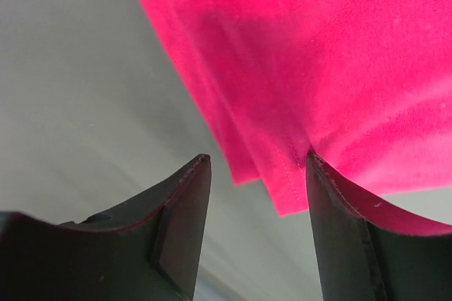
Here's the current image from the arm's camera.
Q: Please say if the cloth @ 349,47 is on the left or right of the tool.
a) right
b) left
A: a
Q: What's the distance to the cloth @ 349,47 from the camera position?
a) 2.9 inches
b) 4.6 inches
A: b
